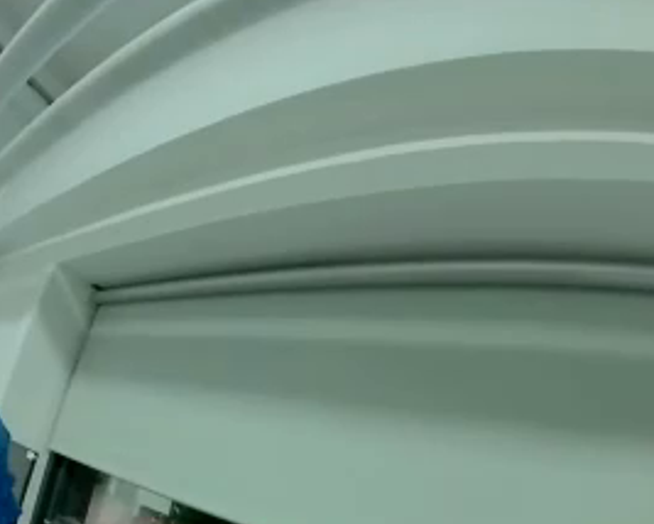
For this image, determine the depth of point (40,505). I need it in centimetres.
82.1 centimetres.
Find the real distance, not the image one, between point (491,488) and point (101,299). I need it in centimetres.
134.4 centimetres.
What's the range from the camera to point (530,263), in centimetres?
74.3 centimetres.
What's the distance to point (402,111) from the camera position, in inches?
32.0 inches.
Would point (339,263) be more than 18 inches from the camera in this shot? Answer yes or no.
Yes.
